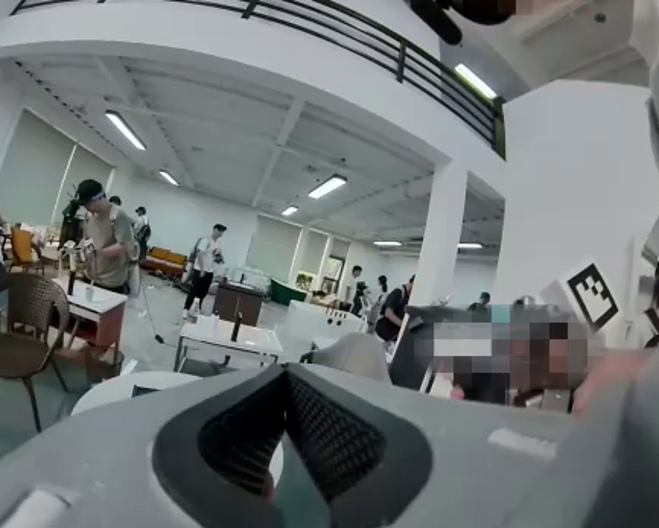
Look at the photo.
The point at 128,114 — depth? Report lengths in feet. Return JSON.

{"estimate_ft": 7.3}

Checking: how far is the point at 408,190 from my camera right now? Report lengths in feet. Return JSON.

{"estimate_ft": 10.9}

what is distance between the point at 219,154 and the point at 408,190
Report lengths in feet. Return JSON.

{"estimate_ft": 10.5}

how far the point at 128,114 from the point at 407,239
Report lengths in feet. Return JSON.

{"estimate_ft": 18.7}

Looking at this photo, what's the depth of the point at 366,338? Report lengths in feet. Return JSON.

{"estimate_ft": 4.6}

Of the point at 338,107 and the point at 407,239, which is a longer way from the camera? Return JSON.

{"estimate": "point at 407,239"}

What's the distance from my viewpoint to the point at 331,358? Report lengths in feet. Return JSON.

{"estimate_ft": 4.5}

What's the distance from my viewpoint to the point at 219,154? Report lengths in feet. Return JSON.

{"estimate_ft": 11.4}

